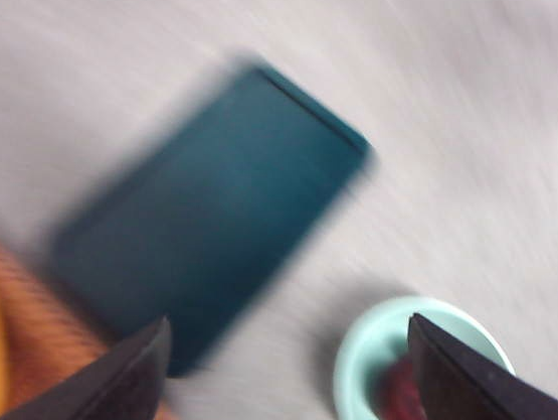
Find the distance between the surface at <319, 246> and the plum at pixel <411, 405>. (in inches) A rough figure will do. Digits only. -> 6
Which one is deeper in the image, the surface at <421, 344> or the surface at <163, 270>? -> surface at <163, 270>
Estimate the camera's range to the surface at <319, 246>. (in inches) A rough figure will do. Digits only. -> 15
